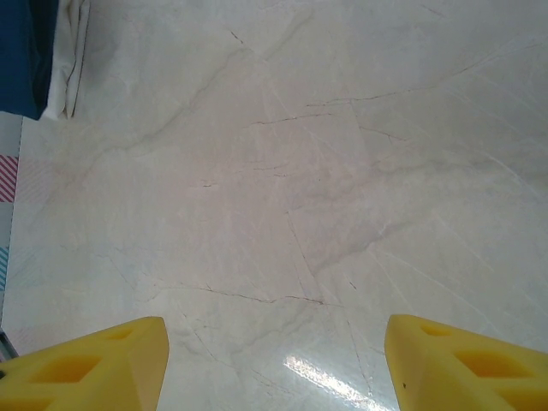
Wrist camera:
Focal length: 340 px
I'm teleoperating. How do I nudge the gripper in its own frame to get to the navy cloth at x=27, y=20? left 21.9 cm, up 9.0 cm, forward 27.2 cm
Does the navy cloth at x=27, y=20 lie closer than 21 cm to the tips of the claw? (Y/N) N
